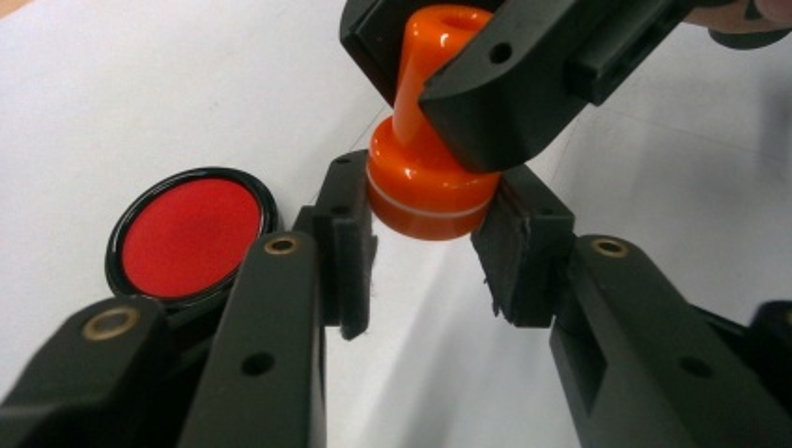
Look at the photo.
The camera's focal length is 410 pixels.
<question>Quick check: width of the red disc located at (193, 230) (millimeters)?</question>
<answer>roughly 55 mm</answer>
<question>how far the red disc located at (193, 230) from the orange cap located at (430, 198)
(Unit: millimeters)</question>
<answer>roughly 121 mm</answer>
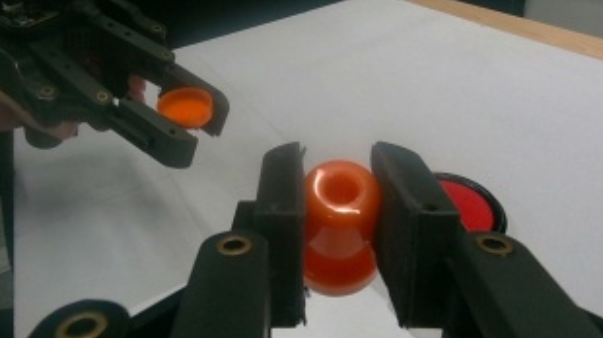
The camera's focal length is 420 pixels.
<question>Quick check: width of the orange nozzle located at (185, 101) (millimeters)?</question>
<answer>roughly 25 mm</answer>
